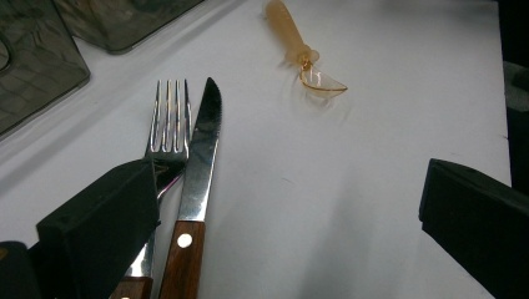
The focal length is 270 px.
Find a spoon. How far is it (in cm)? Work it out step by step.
Position in the image: (303, 60)
Edge pixels: (287, 60), (307, 45)
Apparent size = √((307 - 287)² + (60 - 45)²) = 25 px
Physical size ≈ 1.9 cm
Depth = focal length × physical size / apparent size = 270 × 1.9 / 25 = 20.5 cm
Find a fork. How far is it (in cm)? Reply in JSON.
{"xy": [170, 136], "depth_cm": 15.4}
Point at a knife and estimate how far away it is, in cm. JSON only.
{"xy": [187, 242], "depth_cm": 11.3}
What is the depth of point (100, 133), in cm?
15.4
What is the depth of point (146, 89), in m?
0.18
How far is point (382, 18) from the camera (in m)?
0.27
